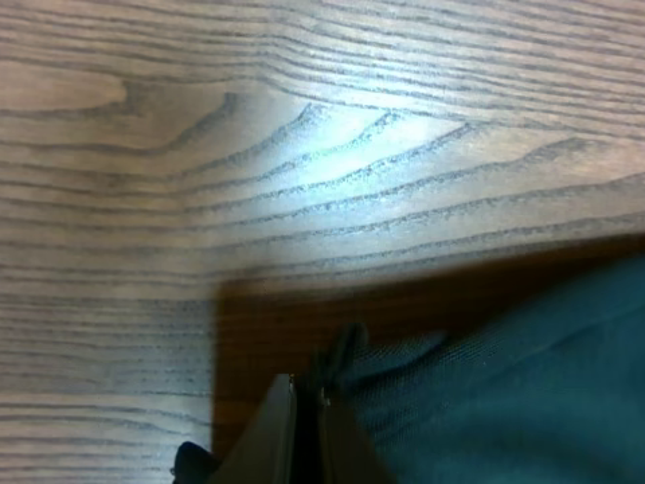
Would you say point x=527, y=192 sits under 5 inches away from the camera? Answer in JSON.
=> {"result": false}
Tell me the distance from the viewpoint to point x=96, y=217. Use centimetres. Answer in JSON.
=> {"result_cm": 16.0}
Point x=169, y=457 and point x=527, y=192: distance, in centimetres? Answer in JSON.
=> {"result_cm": 18.8}
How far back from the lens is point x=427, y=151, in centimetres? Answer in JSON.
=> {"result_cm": 17.6}
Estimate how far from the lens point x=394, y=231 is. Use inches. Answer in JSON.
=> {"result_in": 7.1}
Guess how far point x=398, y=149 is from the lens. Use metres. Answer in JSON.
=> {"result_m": 0.174}
